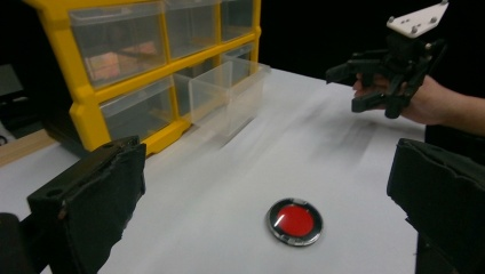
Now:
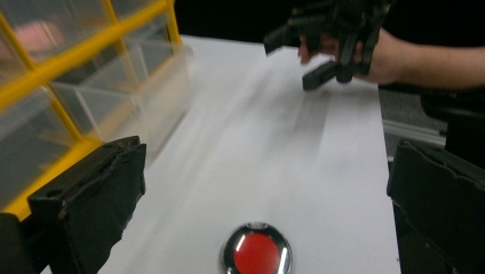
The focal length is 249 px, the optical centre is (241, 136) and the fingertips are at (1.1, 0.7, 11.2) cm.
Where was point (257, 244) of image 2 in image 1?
[296, 213]
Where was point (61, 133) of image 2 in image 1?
[165, 112]
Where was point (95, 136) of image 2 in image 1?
[188, 118]
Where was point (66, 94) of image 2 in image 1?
[181, 83]
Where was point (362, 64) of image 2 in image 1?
[403, 96]
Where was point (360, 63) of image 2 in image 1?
[402, 95]
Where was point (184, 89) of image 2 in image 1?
[256, 101]
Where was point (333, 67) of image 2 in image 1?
[378, 96]
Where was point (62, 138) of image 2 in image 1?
[165, 116]
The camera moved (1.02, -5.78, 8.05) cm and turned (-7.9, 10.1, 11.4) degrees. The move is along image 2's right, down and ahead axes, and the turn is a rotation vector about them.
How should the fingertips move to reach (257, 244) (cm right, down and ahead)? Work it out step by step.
Match in image 1: (296, 213)
Lens distortion: small
Without the rotation = (296, 213) rotated by (7.9, -10.1, -11.4) degrees = (260, 168)
Shift in y = 168 - 244 = -76 px
Pixels from centre = 168 - 136 = 32 px
Depth = (focal length × move down - pixels from centre × move ahead) / shift = (249 × (-5.78) - 32 × 8.05) / (-76) = (-1439.22 - 257.6) / (-76) = -1696.82 / (-76) = 22.3 cm
Right of the camera = (x - centre x) × depth / focal length = (257 - 241) × 22.3 / 249 = 1.4 cm
Down from the camera = (y - centre y) × depth / focal length = (244 - 136) × 22.3 / 249 = 9.7 cm
From the fingertips = (right, down, depth) - fingertips = (1.4, 9.7, 22.3) - (1.1, 0.7, 11.2) = (0.3, 9.0, 11.1) cm
Between the fingers? no
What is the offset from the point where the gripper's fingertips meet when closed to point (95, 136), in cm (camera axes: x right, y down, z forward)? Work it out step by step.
Match in image 1: (188, 118)
Lens distortion: small
Without the rotation = (188, 118) rotated by (7.9, -10.1, -11.4) degrees = (132, 97)
Shift in y = 97 - 136 = -39 px
Pixels from centre = 97 - 136 = -39 px
Depth = (focal length × move down - pixels from centre × move ahead) / shift = (249 × (-5.78) - (-39) × 8.05) / (-39) = (-1439.22 - (-313.95)) / (-39) = -1125.27 / (-39) = 28.9 cm
Right of the camera ≈ -17.1 cm
Down from the camera ≈ 0.0 cm
From the fingertips = (right, down, depth) - fingertips = (-17.1, 0.0, 28.9) - (1.1, 0.7, 11.2) = (-18.2, -0.7, 17.7) cm
Between the fingers? no
